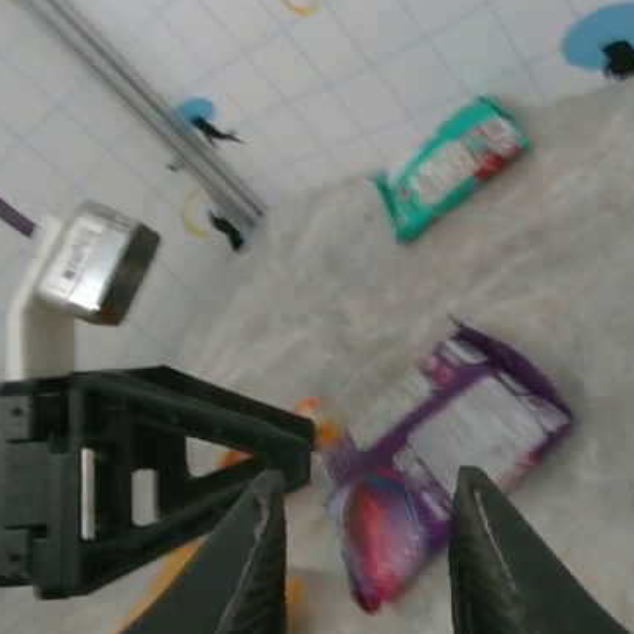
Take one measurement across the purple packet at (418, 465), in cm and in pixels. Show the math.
True size ≈ 14.7 cm
Endpoints: (339, 540), (530, 362)
Size in pixels = √((530 − 339)² + (540 − 362)²) = 261 px
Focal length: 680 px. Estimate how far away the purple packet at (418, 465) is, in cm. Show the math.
Depth = focal length × true size ÷ size in pixels = 680 × 14.7 ÷ 261 = 38.3 cm
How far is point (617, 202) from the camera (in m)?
0.47
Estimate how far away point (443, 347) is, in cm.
45.2
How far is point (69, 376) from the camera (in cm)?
21.3
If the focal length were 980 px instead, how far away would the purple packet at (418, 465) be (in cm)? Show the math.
Depth = focal length × true size ÷ size in pixels = 980 × 14.7 ÷ 261 = 55.2 cm
